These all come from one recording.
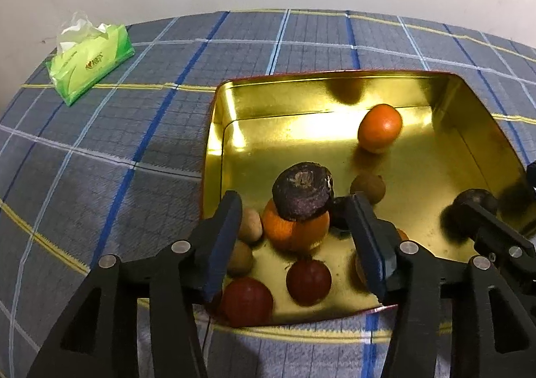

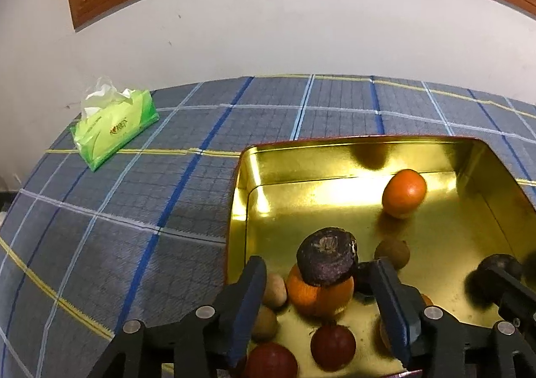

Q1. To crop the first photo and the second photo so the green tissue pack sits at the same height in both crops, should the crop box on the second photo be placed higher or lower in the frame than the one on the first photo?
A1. lower

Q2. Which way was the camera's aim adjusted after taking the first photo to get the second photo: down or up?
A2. up

